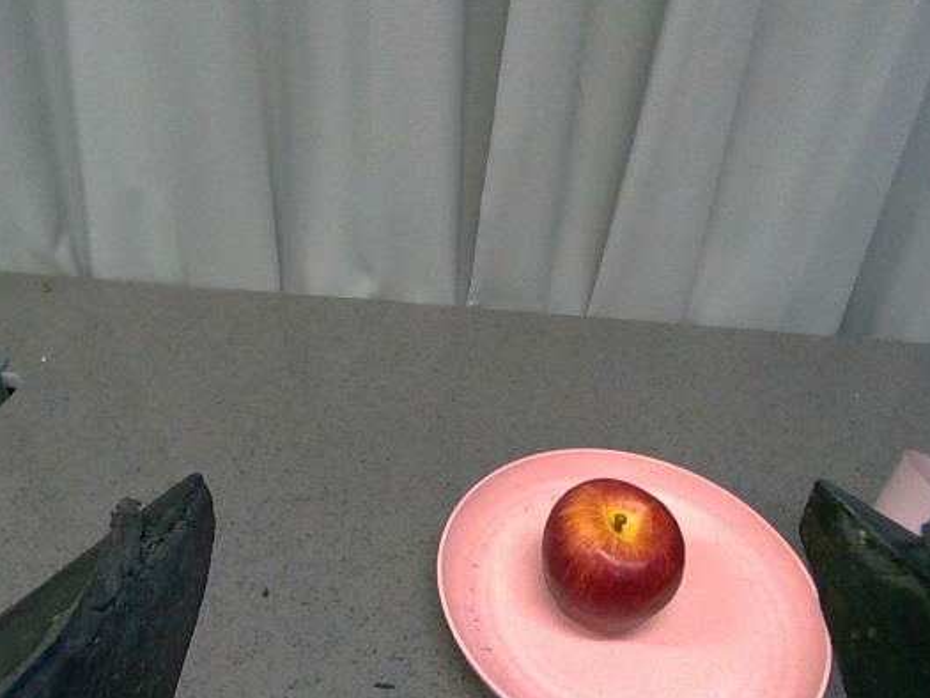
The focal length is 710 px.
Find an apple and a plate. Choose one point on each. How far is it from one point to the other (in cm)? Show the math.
Apple: pixel (612, 548), depth ≈ 38.1 cm
Plate: pixel (707, 688), depth ≈ 38.4 cm
Offset in the image plane ≈ 9.5 cm
Depth offset = 38.4 − 38.1 = 0.3 cm
Straight-line distance = √(offset in the image plane² + depth offset²) = √(9.5² + 0.3²) = 9.5 cm
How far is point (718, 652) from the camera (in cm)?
40.3
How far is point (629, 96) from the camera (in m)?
0.64
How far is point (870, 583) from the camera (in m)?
0.08
